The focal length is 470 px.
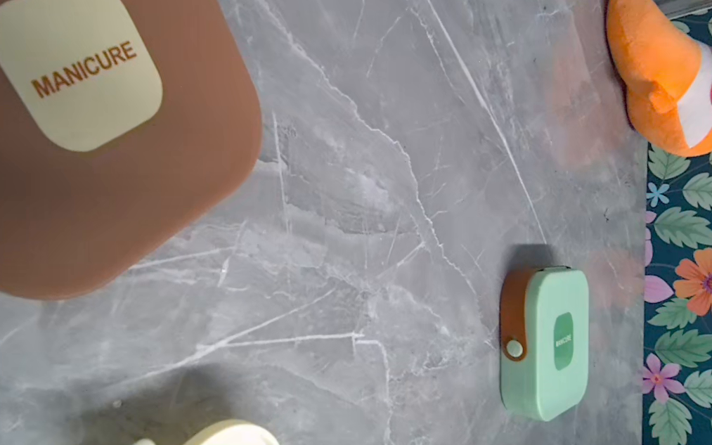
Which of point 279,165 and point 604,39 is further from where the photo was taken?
point 604,39

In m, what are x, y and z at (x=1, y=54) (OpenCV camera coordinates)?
(-0.091, -0.040, 0.115)

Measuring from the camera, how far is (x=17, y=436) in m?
0.14

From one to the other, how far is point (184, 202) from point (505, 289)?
282 millimetres

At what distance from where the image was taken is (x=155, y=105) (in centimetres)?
14.4

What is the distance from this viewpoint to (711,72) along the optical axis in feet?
1.75

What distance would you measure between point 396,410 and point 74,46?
9.11 inches

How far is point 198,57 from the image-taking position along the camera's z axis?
0.512 ft

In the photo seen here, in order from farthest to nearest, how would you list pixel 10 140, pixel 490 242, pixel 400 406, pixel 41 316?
pixel 490 242
pixel 400 406
pixel 41 316
pixel 10 140

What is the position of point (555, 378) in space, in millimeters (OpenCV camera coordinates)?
(152, 114, 373)

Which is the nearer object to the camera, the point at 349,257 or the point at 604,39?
the point at 349,257

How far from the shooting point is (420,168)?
29.4 cm

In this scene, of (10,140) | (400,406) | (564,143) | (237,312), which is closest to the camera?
(10,140)

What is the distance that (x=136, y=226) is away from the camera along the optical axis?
13.9cm

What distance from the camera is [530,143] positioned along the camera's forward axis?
410 mm

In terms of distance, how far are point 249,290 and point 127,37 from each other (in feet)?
0.34

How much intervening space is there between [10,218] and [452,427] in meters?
0.29

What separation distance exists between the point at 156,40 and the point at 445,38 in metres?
0.22

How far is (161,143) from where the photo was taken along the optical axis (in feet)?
0.48

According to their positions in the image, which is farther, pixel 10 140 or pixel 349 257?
pixel 349 257

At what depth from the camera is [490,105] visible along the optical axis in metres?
0.36

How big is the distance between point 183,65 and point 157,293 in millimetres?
77

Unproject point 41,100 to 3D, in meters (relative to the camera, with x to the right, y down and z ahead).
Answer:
(-0.085, -0.031, 0.121)
